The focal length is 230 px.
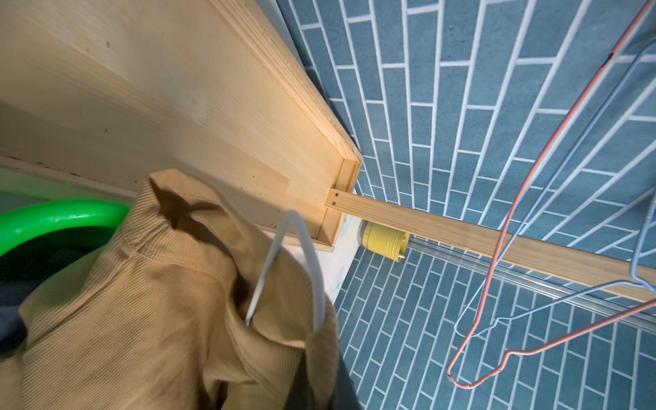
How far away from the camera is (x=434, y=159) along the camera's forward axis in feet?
1.51

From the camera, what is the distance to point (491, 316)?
710mm

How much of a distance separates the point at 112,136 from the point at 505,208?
648mm

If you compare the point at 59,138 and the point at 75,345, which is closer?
the point at 75,345

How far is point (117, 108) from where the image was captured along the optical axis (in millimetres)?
213

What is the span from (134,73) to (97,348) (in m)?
0.22

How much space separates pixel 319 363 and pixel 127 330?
0.470ft

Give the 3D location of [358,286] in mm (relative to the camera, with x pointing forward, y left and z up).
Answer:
(889, -147, -241)

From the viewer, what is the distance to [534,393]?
61.2 centimetres

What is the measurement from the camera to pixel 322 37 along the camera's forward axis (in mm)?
339

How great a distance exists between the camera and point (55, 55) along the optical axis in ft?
0.58

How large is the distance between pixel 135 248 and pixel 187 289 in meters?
0.04

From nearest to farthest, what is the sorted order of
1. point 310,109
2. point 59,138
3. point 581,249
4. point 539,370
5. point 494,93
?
point 59,138
point 494,93
point 310,109
point 581,249
point 539,370

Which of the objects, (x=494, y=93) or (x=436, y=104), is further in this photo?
(x=436, y=104)

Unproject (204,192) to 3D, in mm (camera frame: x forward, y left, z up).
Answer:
(156, 78, 17)

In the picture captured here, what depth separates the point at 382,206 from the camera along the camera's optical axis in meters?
0.50

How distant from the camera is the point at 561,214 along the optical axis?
1.401ft
